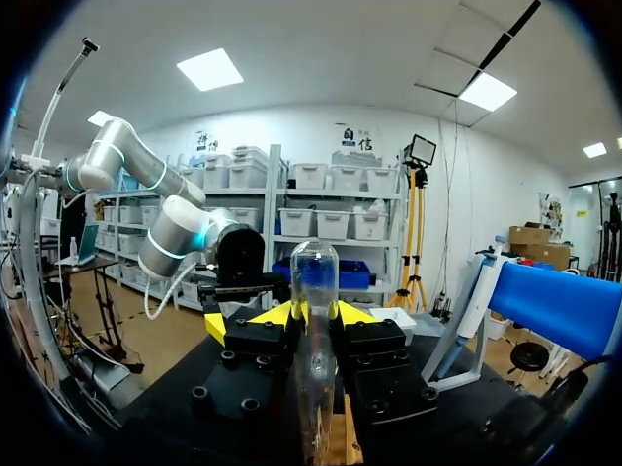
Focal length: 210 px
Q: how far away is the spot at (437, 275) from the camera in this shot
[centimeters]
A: It's roughly 218.3 centimeters from the lens.
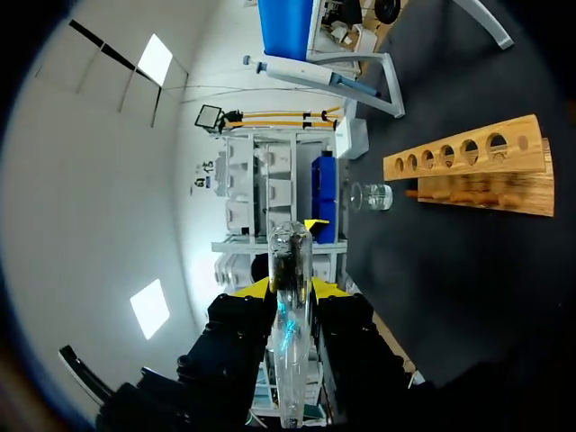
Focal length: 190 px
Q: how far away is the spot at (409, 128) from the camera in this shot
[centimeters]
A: It's roughly 28.9 centimeters from the lens.
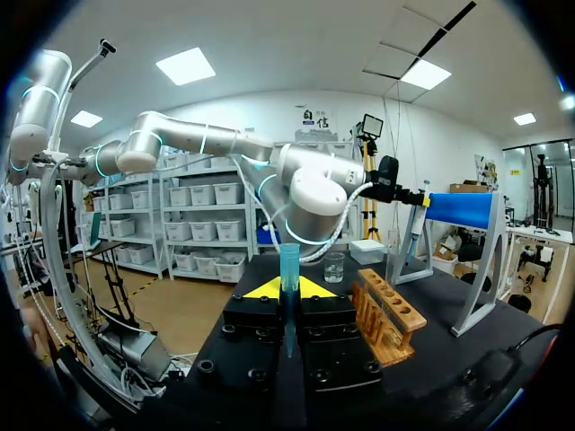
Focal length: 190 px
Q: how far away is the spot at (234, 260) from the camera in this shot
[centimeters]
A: It's roughly 219.2 centimeters from the lens.
